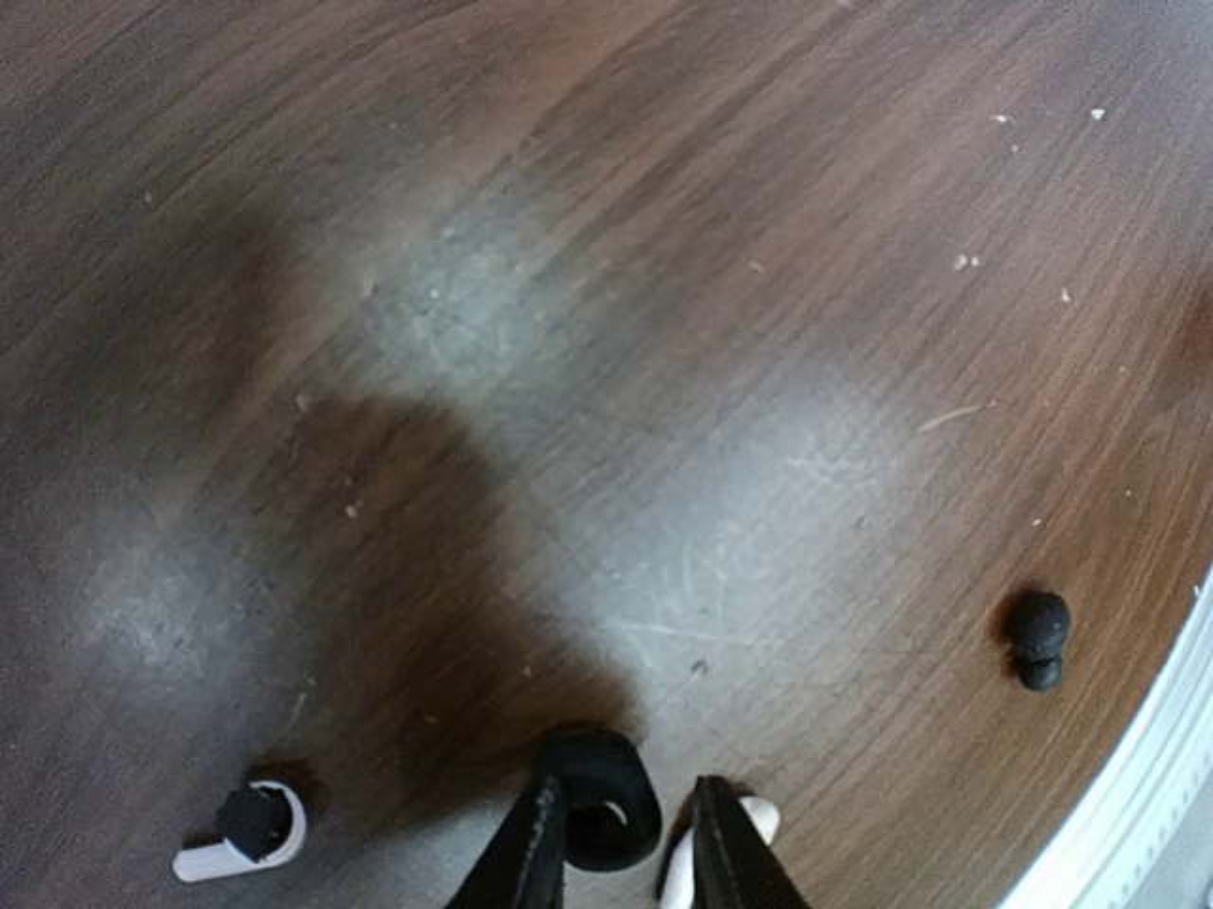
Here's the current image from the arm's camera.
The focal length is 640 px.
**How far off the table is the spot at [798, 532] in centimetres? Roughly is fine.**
It's 0 cm up.

